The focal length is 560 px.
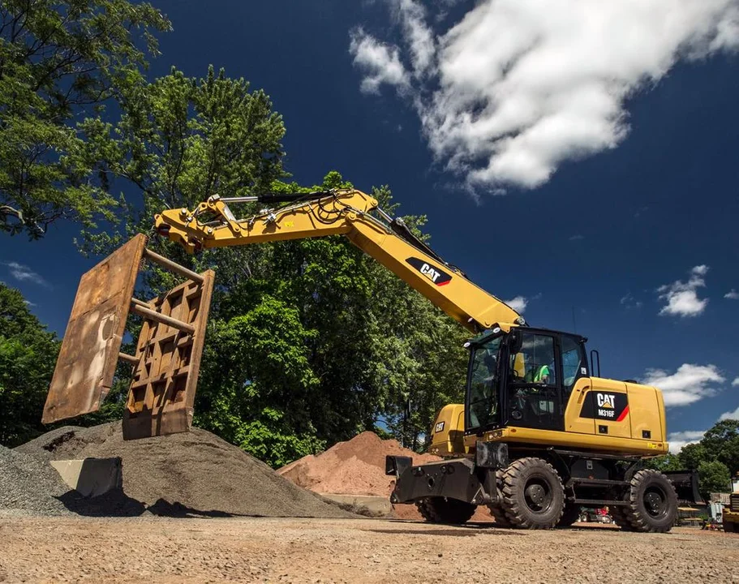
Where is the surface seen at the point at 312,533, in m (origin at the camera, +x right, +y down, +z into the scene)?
(-0.70, 2.99, 6.93)

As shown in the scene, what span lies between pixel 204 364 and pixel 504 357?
14.8 metres

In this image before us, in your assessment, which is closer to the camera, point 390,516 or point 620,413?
point 620,413

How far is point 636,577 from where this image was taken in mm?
4562

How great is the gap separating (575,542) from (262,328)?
1673 cm

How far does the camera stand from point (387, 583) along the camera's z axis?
397 cm

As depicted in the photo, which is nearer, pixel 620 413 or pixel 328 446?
pixel 620 413

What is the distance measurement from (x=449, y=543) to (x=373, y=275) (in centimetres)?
2173

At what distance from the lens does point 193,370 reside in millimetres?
8641

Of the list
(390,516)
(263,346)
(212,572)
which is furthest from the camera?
(263,346)

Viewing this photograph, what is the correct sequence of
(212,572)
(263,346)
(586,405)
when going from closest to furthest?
(212,572) → (586,405) → (263,346)

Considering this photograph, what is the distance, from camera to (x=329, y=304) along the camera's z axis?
2461 centimetres

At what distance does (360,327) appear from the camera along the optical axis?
2525cm

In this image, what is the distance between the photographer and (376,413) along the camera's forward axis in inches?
1080

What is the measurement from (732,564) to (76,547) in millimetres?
6085

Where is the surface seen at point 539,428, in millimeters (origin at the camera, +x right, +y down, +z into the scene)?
(3037, 2449, 10016)

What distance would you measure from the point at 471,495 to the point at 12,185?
14829mm

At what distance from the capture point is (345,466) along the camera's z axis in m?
17.7

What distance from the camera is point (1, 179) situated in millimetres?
15133

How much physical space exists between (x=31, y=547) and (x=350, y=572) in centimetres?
266

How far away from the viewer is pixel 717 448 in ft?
253

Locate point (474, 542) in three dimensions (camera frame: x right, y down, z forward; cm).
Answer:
(122, 288, 644)

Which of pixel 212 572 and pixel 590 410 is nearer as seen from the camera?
pixel 212 572
